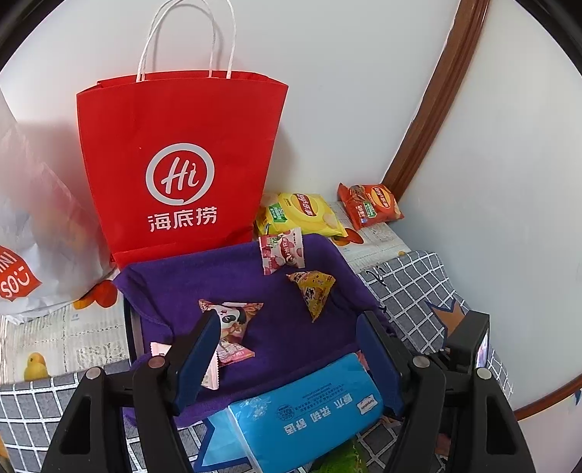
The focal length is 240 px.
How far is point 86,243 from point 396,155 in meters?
0.729

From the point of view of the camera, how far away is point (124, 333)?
233 mm

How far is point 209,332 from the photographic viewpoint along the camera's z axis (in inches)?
3.72

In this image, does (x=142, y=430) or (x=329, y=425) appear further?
(x=329, y=425)

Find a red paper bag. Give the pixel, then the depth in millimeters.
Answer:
(177, 163), 237 millimeters

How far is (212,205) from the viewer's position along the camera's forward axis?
11.88 inches

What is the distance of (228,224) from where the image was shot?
1.096 feet

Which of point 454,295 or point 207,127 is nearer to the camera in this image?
point 207,127

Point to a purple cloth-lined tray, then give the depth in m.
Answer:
[254, 271], 0.364 m

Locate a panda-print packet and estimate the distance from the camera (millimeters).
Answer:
(235, 321), 239 millimeters

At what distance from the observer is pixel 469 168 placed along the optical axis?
0.460 metres

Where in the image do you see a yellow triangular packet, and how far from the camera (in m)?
[312,292], 0.320 m

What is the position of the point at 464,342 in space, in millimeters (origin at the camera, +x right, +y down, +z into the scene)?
(162, 94, 159)

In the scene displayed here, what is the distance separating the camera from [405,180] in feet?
2.060

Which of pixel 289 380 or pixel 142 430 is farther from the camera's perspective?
pixel 289 380

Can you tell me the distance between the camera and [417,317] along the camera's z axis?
372 millimetres

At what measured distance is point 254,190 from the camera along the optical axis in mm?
315

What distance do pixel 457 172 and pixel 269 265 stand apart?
1.743 ft

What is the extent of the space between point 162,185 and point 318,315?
26.5cm

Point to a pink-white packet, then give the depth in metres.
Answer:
(281,249), 0.369 metres

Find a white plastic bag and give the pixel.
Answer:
(27, 232)

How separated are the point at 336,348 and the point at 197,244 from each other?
24.6 centimetres

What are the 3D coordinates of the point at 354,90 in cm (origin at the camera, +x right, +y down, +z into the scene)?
(12.6, -29.0, 39.3)
